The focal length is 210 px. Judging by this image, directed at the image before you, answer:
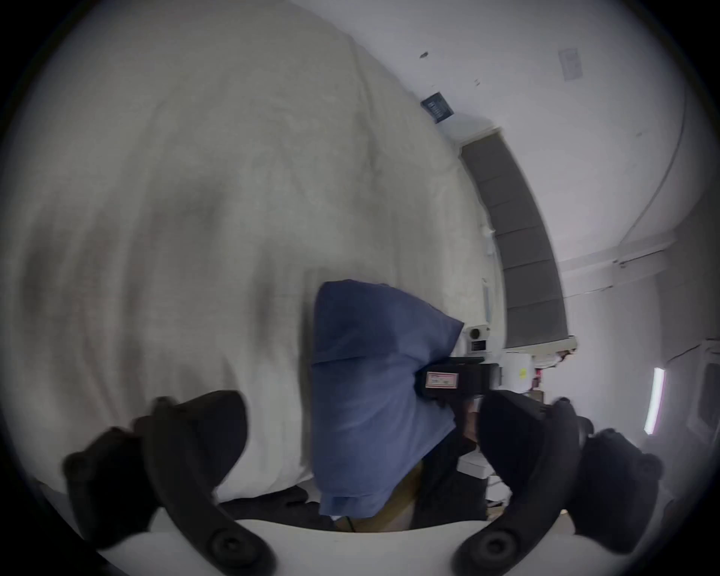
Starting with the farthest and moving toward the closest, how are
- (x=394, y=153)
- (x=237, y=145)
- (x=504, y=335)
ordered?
(x=504, y=335) → (x=394, y=153) → (x=237, y=145)

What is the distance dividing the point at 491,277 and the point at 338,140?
0.634 meters

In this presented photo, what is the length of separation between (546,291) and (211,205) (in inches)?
38.07

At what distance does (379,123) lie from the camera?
265 millimetres

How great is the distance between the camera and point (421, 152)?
1.213ft

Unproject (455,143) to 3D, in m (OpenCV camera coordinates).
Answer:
(0.554, -0.848, 0.982)

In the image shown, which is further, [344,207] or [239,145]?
[344,207]

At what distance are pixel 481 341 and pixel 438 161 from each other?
44.1 centimetres

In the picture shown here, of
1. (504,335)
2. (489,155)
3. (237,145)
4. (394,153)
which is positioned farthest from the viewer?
(489,155)

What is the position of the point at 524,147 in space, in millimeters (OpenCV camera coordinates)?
(1112, -963, 948)

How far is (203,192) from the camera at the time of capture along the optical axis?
0.092 meters

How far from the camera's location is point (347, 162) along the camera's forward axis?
185mm

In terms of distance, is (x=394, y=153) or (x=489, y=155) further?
(x=489, y=155)

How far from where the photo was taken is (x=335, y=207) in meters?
0.164

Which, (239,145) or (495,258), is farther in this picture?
(495,258)

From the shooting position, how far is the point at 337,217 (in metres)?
0.165

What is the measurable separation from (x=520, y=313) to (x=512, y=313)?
32 millimetres

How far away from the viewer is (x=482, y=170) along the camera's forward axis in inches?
34.41

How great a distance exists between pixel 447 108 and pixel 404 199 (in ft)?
3.583

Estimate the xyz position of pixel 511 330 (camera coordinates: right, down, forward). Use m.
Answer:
(0.601, 0.166, 0.703)

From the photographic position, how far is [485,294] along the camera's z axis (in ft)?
1.646

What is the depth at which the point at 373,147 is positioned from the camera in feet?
0.752

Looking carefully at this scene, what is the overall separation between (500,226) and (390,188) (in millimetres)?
822
